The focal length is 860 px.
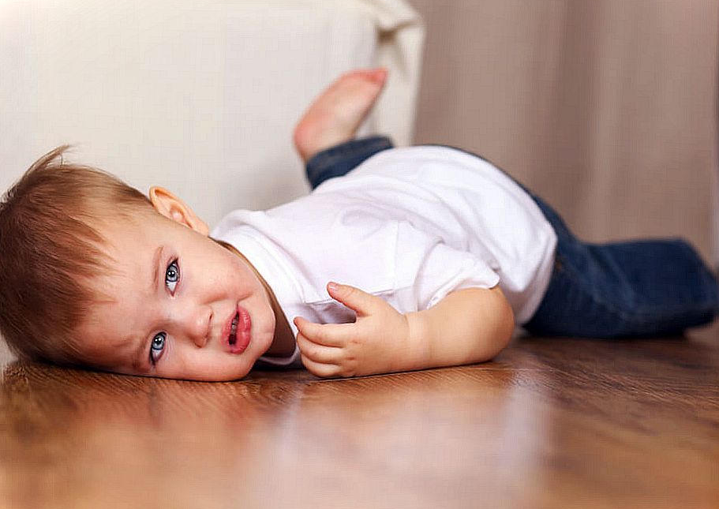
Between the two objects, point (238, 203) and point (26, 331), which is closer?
point (26, 331)

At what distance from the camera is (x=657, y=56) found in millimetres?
2465

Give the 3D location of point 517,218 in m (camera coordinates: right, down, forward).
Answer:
(0.19, -0.04, 1.04)

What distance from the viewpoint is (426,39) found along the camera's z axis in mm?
2086

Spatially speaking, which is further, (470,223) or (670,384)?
(470,223)

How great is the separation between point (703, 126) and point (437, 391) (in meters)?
2.16

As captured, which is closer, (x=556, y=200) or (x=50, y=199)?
(x=50, y=199)

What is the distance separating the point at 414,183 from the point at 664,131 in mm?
1714

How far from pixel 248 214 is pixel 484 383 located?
0.33 m

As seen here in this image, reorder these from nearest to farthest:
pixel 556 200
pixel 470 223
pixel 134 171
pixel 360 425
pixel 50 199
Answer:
pixel 360 425
pixel 50 199
pixel 470 223
pixel 134 171
pixel 556 200

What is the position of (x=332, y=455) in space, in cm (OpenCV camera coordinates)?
(-1, 11, 47)

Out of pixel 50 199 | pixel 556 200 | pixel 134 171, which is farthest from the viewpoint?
pixel 556 200

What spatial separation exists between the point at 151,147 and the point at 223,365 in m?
0.64

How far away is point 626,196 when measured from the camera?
2.49m

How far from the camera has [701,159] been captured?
257 centimetres

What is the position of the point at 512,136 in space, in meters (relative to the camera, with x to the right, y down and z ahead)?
(0.40, -0.31, 2.27)

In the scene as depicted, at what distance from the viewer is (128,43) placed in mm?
1304

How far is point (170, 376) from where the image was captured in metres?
0.75

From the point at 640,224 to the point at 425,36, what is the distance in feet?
2.97

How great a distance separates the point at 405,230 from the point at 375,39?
0.72 m

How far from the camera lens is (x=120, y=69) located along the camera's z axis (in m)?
1.29

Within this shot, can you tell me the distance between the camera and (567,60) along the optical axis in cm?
231

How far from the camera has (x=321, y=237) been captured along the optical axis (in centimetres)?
86
